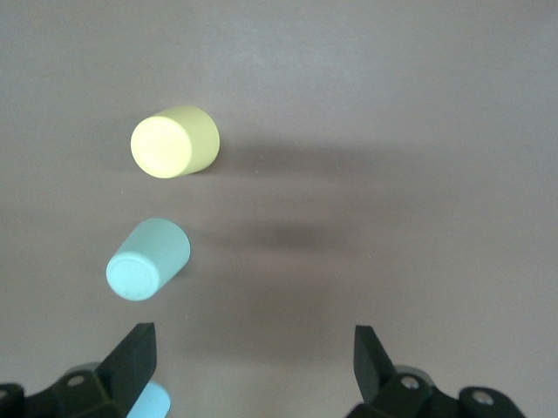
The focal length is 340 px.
### How long is the light blue cup near (153,252) in reality in centimetres?
10.1 cm

### How much jaw opening does the light blue cup near (153,252) require in centimetres?
6.4 cm

